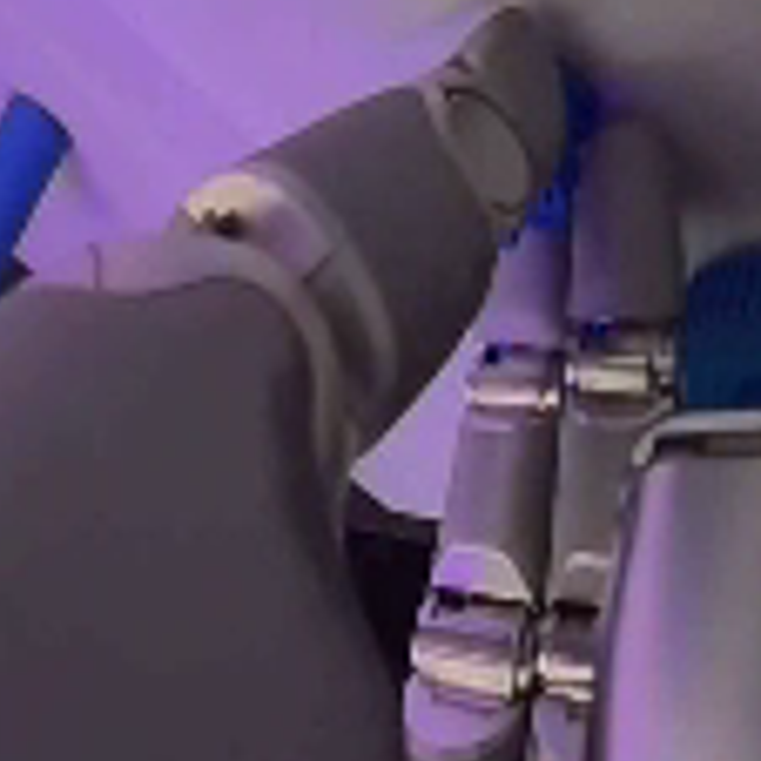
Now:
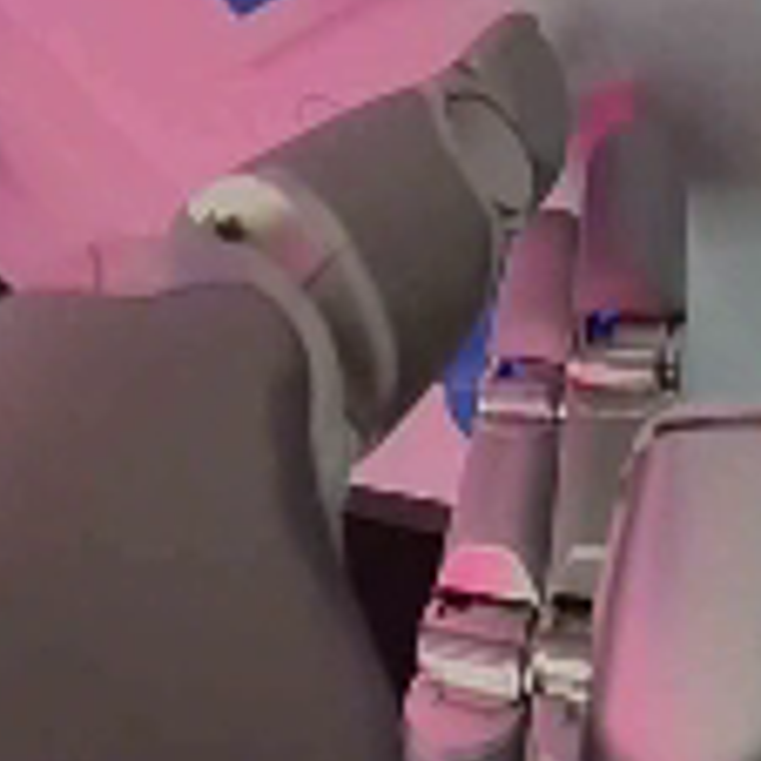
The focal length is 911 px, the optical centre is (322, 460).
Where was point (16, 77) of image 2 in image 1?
[105, 73]
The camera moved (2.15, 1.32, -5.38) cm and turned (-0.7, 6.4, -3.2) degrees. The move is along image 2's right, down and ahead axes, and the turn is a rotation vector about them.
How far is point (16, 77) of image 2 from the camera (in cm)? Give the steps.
In image 1: (105, 73)
Lens distortion: too large to triangulate
Estimated depth ≈ 21.5 cm
